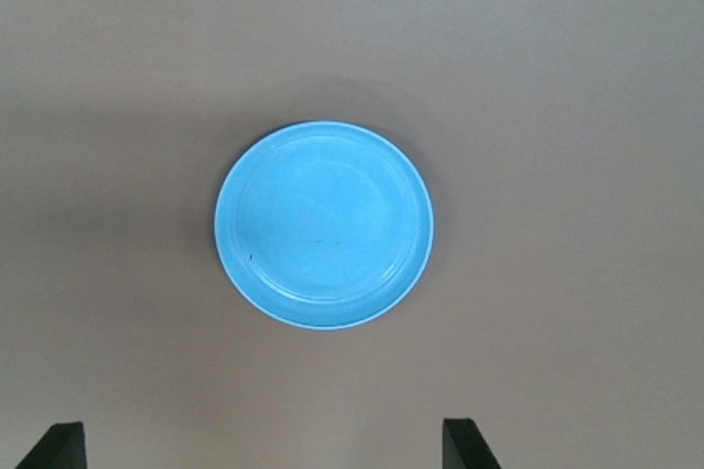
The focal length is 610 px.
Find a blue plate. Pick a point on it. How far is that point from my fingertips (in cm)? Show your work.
Where the fingertips would meet: at (264, 430), depth ~ 16.4 cm
Blue plate: at (323, 224), depth ~ 56.7 cm
Ahead = object depth - fingertip depth = 56.7 - 16.4 = 40.3 cm
Right of the fingertips ~ 2.9 cm
Down from the fingertips ~ -4.7 cm
Distance = sqrt(ahead**2 + right**2 + down**2) = sqrt(40.3**2 + 2.9**2 + (-4.7)**2) = 40.7 cm
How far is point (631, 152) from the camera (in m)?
0.539
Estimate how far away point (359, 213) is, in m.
0.563
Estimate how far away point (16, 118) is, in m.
0.554
